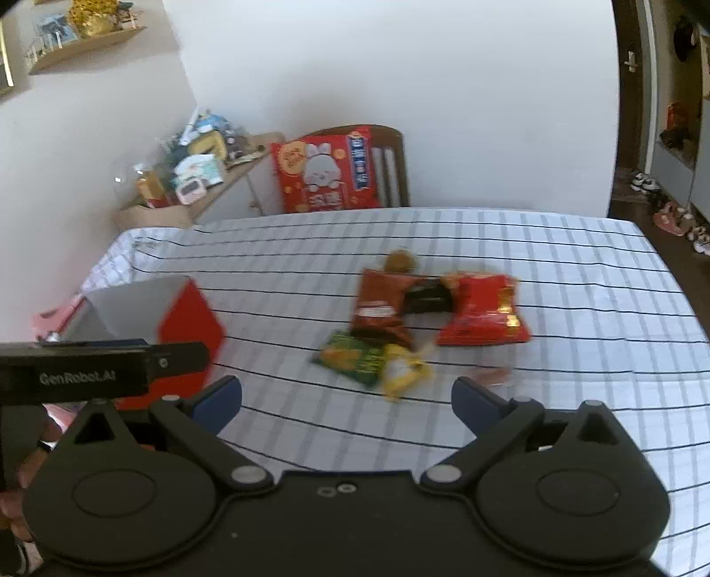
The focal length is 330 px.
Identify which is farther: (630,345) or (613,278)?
(613,278)

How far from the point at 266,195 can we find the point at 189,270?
54.5 cm

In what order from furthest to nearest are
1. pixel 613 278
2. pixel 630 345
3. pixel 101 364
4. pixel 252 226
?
pixel 252 226, pixel 613 278, pixel 630 345, pixel 101 364

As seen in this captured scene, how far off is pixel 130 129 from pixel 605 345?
1296 millimetres

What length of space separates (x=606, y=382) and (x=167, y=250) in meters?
0.84

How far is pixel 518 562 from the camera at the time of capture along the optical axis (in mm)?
33

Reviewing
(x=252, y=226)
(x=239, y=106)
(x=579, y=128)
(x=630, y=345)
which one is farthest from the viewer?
(x=239, y=106)

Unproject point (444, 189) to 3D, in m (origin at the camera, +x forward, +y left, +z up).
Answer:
(1.125, -0.347, 0.413)

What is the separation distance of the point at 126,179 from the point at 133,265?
12.35 inches

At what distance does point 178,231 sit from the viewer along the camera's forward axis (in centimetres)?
75.3

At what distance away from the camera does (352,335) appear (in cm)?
37.3

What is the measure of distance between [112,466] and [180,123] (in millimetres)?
1341

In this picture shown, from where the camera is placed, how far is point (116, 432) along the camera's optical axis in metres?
0.06

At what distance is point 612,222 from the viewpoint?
1.403ft

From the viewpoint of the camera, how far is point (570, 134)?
829 millimetres

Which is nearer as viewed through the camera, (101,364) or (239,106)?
(101,364)

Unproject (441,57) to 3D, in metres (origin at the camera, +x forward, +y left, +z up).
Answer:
(0.798, -0.288, 0.767)

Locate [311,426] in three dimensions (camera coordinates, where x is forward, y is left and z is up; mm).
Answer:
(313, 38, -124)

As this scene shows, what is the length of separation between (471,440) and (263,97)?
4.088 ft

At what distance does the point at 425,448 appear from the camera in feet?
0.89

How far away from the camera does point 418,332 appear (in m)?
0.37

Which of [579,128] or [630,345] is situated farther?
[579,128]

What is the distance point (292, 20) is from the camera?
0.80 m
